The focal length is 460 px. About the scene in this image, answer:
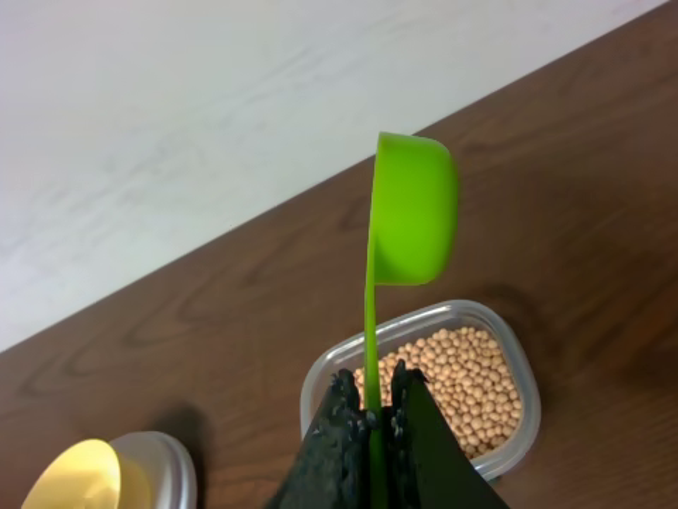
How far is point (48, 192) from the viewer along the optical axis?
571mm

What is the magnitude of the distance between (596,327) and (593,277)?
0.145 feet

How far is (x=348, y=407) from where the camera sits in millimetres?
84

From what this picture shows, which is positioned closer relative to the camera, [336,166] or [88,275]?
[336,166]

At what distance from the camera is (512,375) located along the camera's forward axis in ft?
0.940

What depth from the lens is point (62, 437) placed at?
0.575 m

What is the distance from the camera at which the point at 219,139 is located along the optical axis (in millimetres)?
550

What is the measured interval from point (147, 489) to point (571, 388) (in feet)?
1.179

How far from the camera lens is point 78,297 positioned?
0.704 meters

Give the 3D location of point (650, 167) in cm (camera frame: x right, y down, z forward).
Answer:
(27.5, -7.7, 38.7)

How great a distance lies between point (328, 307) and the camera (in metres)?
0.482

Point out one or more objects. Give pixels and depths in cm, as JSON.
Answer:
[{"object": "green scoop", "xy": [413, 205], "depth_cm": 12.0}]

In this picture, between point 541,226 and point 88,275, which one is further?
point 88,275

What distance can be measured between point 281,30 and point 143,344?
1.366 ft

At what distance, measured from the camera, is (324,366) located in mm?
351

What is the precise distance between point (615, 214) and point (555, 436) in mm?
196

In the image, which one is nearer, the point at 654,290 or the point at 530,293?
the point at 654,290

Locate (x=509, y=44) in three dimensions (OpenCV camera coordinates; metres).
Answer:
(0.195, -0.240, 0.510)
